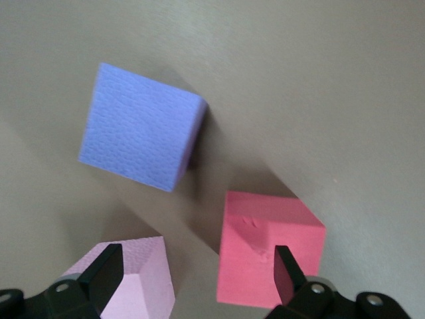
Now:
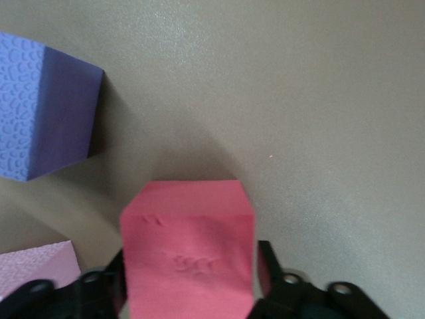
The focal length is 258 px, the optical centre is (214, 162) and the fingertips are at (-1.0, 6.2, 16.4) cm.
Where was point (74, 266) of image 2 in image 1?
[164, 258]
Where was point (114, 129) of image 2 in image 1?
[208, 150]
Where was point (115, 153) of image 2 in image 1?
[205, 169]
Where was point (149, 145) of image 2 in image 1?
[229, 164]
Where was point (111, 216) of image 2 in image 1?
[197, 219]
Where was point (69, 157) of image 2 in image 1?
[182, 172]
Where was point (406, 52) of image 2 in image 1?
out of view
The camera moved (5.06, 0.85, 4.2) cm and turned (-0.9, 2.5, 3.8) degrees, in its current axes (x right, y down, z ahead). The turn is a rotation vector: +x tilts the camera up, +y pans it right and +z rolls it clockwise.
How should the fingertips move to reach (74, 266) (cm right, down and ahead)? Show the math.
Match in image 1: (164, 258)
Lens distortion: small
With the camera's turn undone = (164, 258) rotated by (0.9, -2.5, -3.8) degrees = (159, 258)
Parallax in x = 159 - 74 = 85 px
Pixels from centre = 159 - 214 = -55 px
Depth = (focal length * move right - pixels from centre * move ahead) / parallax = (258 * 5.06 - (-55) * 4.2) / 85 = (1305.48 - (-231)) / 85 = 1536.48 / 85 = 18.1 cm
Right of the camera = (x - centre x) * depth / focal length = (74 - 214) * 18.1 / 258 = -9.8 cm
Down from the camera = (y - centre y) * depth / focal length = (266 - 162) * 18.1 / 258 = 7.3 cm
Offset = (right, down, depth) - fingertips = (-9.8, 7.3, 18.1) - (-1.0, 6.2, 16.4) = (-8.8, 1.1, 1.7) cm
Between the fingers? no
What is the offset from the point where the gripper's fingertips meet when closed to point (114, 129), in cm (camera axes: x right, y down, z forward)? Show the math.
Match in image 1: (208, 150)
Lens distortion: small
With the camera's turn undone = (208, 150) rotated by (0.9, -2.5, -3.8) degrees = (196, 147)
Parallax in x = 196 - 114 = 82 px
Pixels from centre = 196 - 214 = -18 px
Depth = (focal length * move right - pixels from centre * move ahead) / parallax = (258 * 5.06 - (-18) * 4.2) / 82 = (1305.48 - (-75.6)) / 82 = 1381.08 / 82 = 16.8 cm
Right of the camera = (x - centre x) * depth / focal length = (114 - 214) * 16.8 / 258 = -6.5 cm
Down from the camera = (y - centre y) * depth / focal length = (129 - 162) * 16.8 / 258 = -2.1 cm
Offset = (right, down, depth) - fingertips = (-6.5, -2.1, 16.8) - (-1.0, 6.2, 16.4) = (-5.5, -8.3, 0.4) cm
Between the fingers? no
